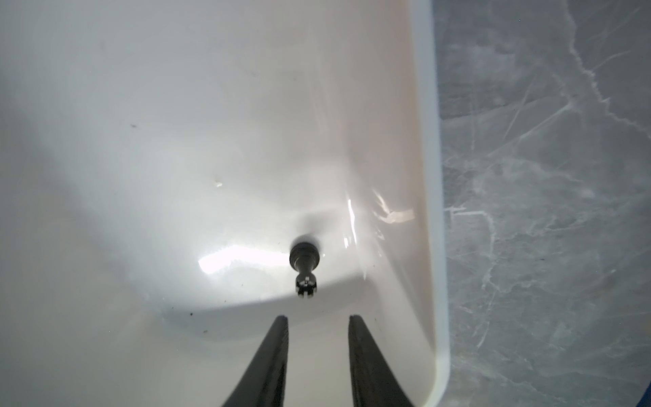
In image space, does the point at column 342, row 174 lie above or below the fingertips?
In the image, the point at column 342, row 174 is above the fingertips.
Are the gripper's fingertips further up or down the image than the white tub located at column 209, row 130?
The gripper's fingertips are further down in the image.
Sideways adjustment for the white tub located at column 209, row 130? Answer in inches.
From here, 2.0 inches left.
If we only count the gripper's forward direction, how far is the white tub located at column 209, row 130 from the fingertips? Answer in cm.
5.1 centimeters ahead.
